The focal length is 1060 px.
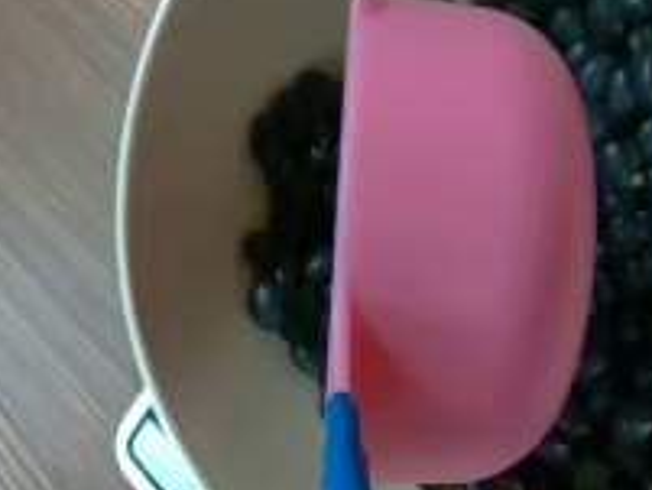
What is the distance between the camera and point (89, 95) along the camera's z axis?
13.38 inches

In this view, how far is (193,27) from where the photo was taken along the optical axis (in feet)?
0.675

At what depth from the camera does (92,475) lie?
32.9 centimetres

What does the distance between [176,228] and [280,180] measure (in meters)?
0.029

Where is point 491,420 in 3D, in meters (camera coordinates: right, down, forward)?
(0.021, 0.022, 0.131)

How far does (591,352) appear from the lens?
205mm

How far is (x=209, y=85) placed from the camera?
0.705ft

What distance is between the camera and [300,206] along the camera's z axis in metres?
0.226

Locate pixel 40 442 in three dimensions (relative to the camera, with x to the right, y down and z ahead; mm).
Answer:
(-90, 63, 339)

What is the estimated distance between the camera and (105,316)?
1.086 feet

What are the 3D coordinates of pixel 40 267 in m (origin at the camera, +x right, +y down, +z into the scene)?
(-0.091, 0.007, 0.344)

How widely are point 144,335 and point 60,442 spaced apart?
15.3 cm

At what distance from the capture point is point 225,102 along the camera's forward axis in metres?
0.219

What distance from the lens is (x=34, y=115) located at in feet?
1.147
